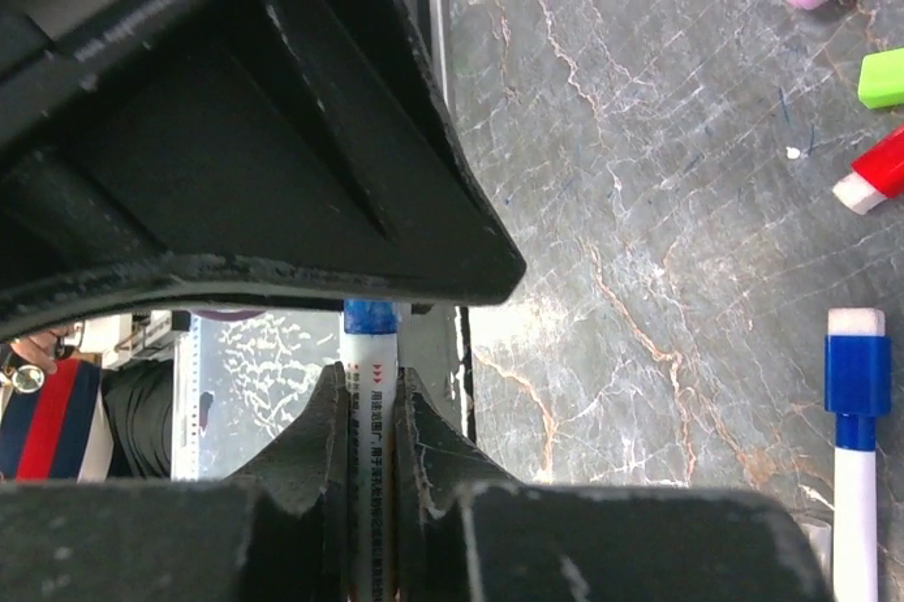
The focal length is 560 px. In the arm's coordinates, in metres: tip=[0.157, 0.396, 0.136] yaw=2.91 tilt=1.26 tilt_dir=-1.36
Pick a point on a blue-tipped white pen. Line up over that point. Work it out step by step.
Blue-tipped white pen: pixel (859, 345)
Going straight down, the gripper lands at: (637, 384)
Error right in the picture ≈ 0.075 m
Error up in the picture ≈ 0.008 m
Picture right, in the arm's axes = (cos(yaw), sin(yaw)) = (cos(2.91), sin(2.91)) = (-0.973, 0.230)
Picture up, in the arm's axes = (-sin(yaw), cos(yaw)) = (-0.230, -0.973)
Move = error right · picture right + error up · picture up = 0.075 · (-0.973, 0.230) + 0.008 · (-0.230, -0.973) = (-0.075, 0.009) m
Goal = tip + move = (0.157, 0.396) + (-0.075, 0.009) = (0.082, 0.405) m
Distance to move = √((-0.075)² + 0.009²) = 0.076 m
Lined up already (within 0.02 m)? 0.076 ≥ 0.02, so no
